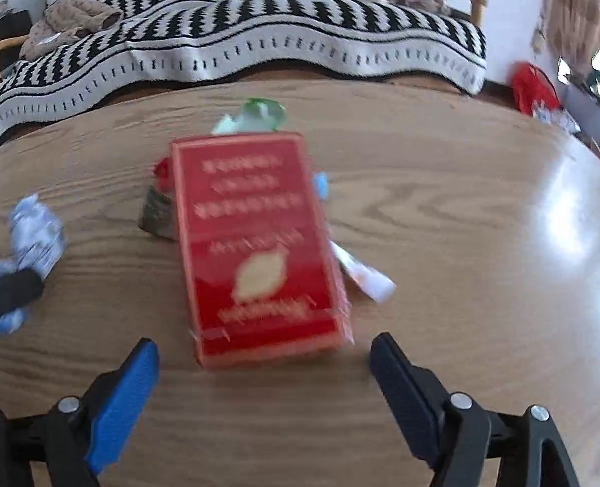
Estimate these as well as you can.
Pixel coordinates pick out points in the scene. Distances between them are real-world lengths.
Euclidean distance the spot at (434, 383) to the spot at (492, 378) - 6.2 cm
Euclidean distance the spot at (397, 127) to the spot at (78, 240) - 26.0 cm
which nearer the spot at (5, 313) or the spot at (123, 431) - the spot at (123, 431)
viewer distance to the spot at (397, 127) - 24.4 cm
far object the spot at (140, 184) vs the spot at (492, 378) - the spot at (140, 184)
the spot at (5, 313) to the spot at (123, 431) dist - 8.8 cm
